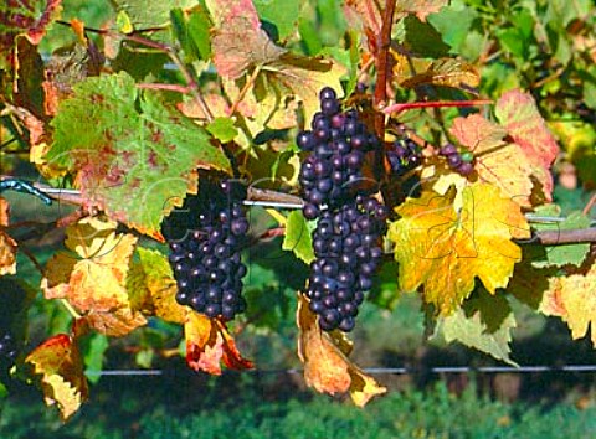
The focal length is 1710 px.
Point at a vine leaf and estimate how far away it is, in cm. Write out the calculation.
Position in the image: (129, 150)
Edge pixels: (61, 103), (195, 191)
Apparent size = √((195 - 61)² + (191 - 103)²) = 160 px
Physical size ≈ 12.4 cm
Depth = focal length · physical size / apparent size = 1710 · 12.4 / 160 = 132.5 cm
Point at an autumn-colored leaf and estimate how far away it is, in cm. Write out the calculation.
Position in the image: (457, 243)
Edge pixels: (400, 266), (524, 218)
Apparent size = √((524 - 400)² + (266 - 218)²) = 133 px
Physical size ≈ 10.8 cm
Depth = focal length · physical size / apparent size = 1710 · 10.8 / 133 = 138.9 cm
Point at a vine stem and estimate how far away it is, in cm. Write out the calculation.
Position in the image: (433, 104)
Edge pixels: (381, 110), (492, 101)
Apparent size = √((492 - 381)² + (110 - 101)²) = 111 px
Physical size ≈ 8.9 cm
Depth = focal length · physical size / apparent size = 1710 · 8.9 / 111 = 137.1 cm
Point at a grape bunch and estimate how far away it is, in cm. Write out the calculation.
Position in the image: (212, 251)
Edge pixels: (206, 315), (222, 180)
Apparent size = √((222 - 206)² + (315 - 180)²) = 136 px
Physical size ≈ 11.2 cm
Depth = focal length · physical size / apparent size = 1710 · 11.2 / 136 = 140.8 cm
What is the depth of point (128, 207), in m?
1.30
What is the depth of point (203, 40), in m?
1.41
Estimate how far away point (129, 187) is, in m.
1.30
